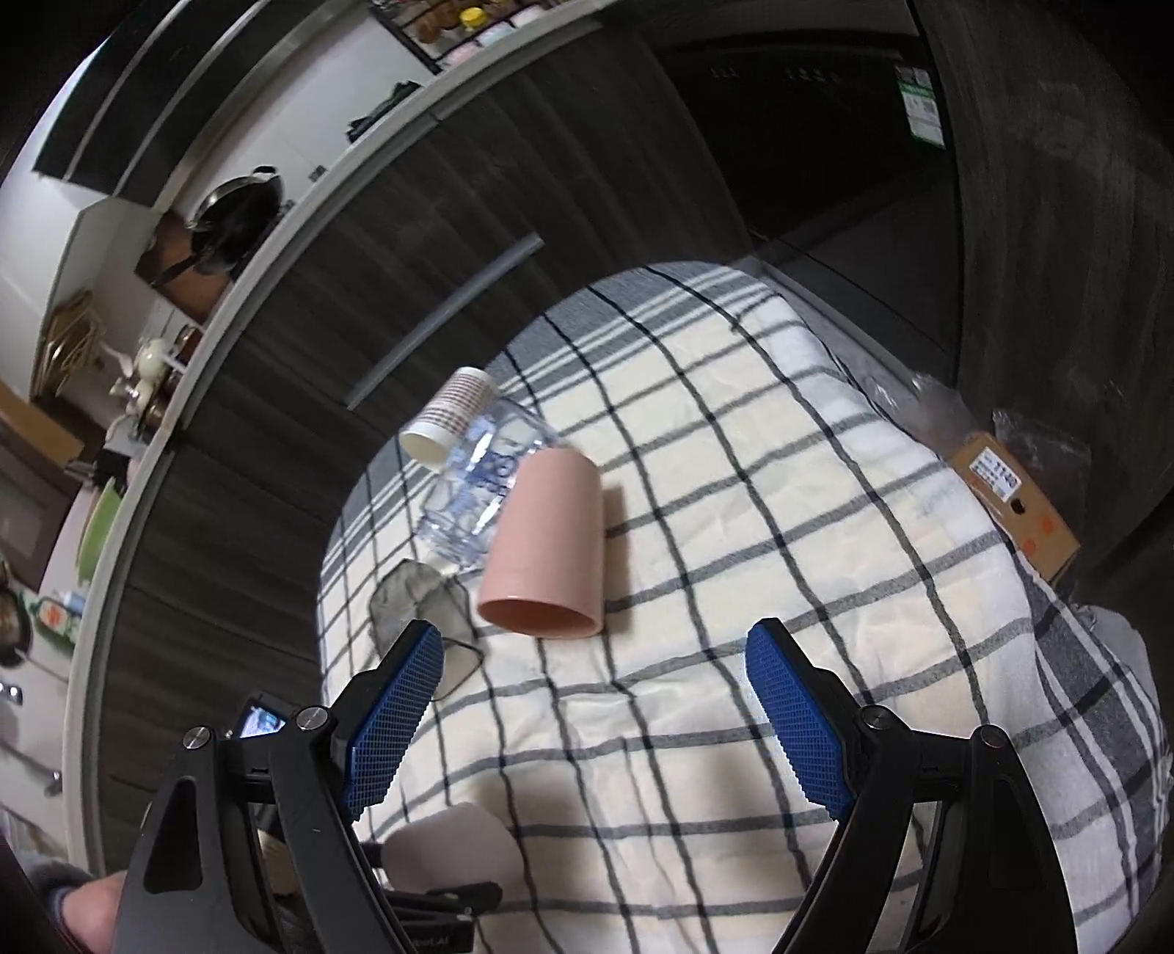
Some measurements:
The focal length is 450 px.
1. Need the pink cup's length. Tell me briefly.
Looks like 12.2 cm.
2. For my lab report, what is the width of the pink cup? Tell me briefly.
The pink cup: about 6.5 cm.
